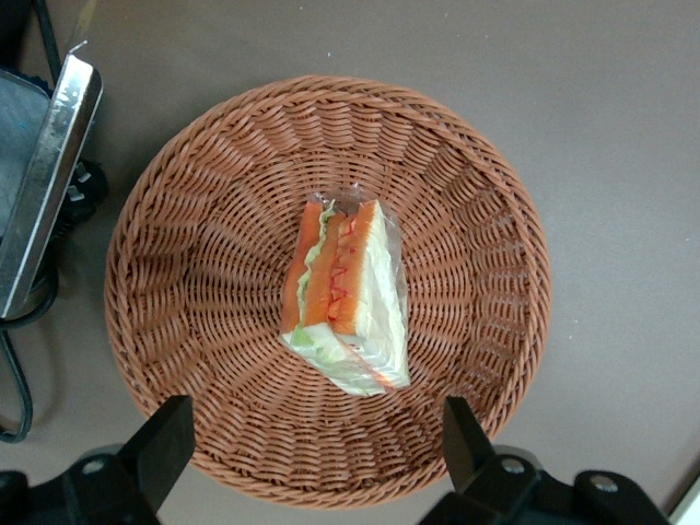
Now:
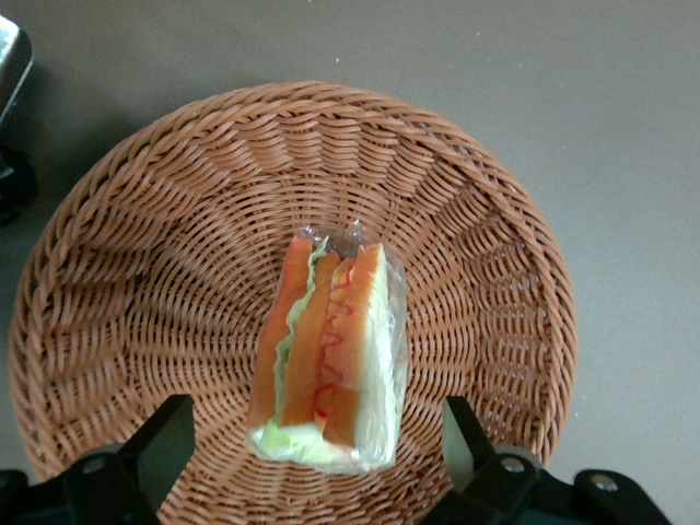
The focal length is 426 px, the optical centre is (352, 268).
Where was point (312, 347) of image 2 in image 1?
[324, 277]
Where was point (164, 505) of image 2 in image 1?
[229, 427]
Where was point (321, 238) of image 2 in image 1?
[328, 201]
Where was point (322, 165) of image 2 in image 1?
[324, 143]
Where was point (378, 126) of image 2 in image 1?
[363, 104]
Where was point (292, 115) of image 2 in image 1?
[294, 104]
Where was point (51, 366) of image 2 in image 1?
[136, 320]
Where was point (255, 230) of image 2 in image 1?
[276, 201]
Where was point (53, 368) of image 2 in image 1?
[136, 321]
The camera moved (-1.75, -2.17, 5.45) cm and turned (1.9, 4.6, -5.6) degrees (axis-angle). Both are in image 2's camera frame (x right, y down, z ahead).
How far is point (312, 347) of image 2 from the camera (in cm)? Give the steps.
Match in image 1: (324, 277)
Lens distortion: small
Without the rotation = (324, 277) rotated by (-1.9, -4.6, 5.6) degrees = (288, 287)
Shift in y = 287 - 347 = -60 px
Pixels from centre = 287 - 268 = 19 px
Depth = (focal length × move down - pixels from centre × move ahead) / shift = (426 × (-2.17) - 19 × 5.45) / (-60) = (-924.42 - 103.55) / (-60) = -1027.97 / (-60) = 17.1 cm
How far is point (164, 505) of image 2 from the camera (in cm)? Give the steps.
Match in image 1: (229, 427)
Lens distortion: small
Without the rotation = (229, 427) rotated by (-1.9, -4.6, 5.6) degrees = (173, 433)
Shift in y = 433 - 505 = -72 px
Pixels from centre = 433 - 268 = 165 px
Depth = (focal length × move down - pixels from centre × move ahead) / shift = (426 × (-2.17) - 165 × 5.45) / (-72) = (-924.42 - 899.25) / (-72) = -1823.67 / (-72) = 25.3 cm
